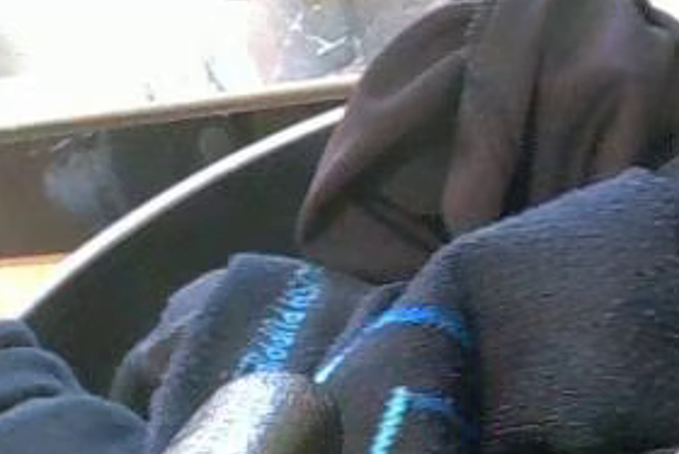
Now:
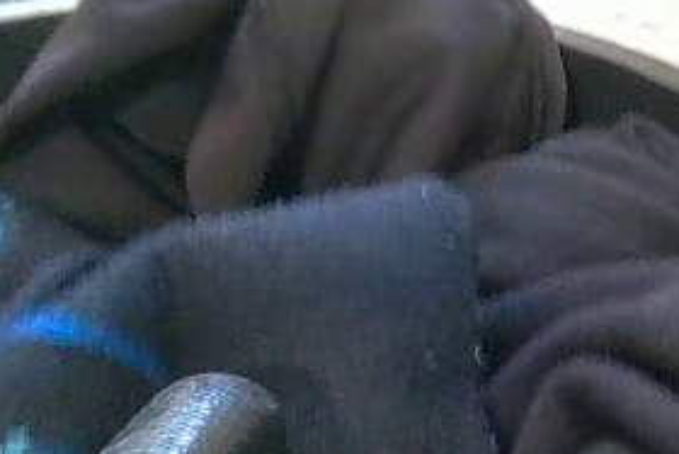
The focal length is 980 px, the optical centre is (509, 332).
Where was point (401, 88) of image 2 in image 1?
[593, 115]
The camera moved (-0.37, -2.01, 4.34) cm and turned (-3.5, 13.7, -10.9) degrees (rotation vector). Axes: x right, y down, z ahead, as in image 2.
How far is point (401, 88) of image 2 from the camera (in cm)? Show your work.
Match in image 1: (593, 115)
Lens distortion: small
Without the rotation = (593, 115) rotated by (3.5, -13.7, 10.9) degrees = (405, 48)
Disparity in y = 48 - 88 = -40 px
Pixels from centre = 48 - 332 = -284 px
Depth = (focal length · move down - pixels from centre · move ahead) / disparity = (980 · (-2.01) - (-284) · 4.34) / (-40) = (-1969.8 - (-1232.56)) / (-40) = -737.24 / (-40) = 18.4 cm
